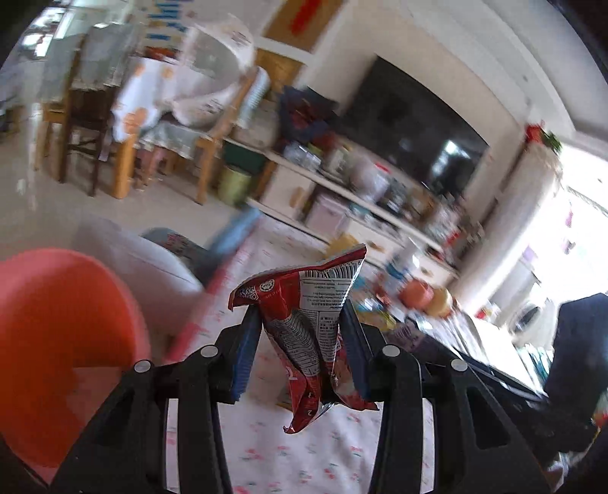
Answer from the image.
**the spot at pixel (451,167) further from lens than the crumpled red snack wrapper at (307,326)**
Yep.

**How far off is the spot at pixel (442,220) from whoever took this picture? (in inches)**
Approx. 59.1 inches.

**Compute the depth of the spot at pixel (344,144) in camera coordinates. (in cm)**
Approx. 151.5 centimeters.

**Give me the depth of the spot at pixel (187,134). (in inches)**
Approx. 42.6 inches.

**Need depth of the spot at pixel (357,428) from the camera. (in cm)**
Approx. 19.8 centimeters.

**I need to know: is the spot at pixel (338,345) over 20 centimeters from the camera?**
Nope.

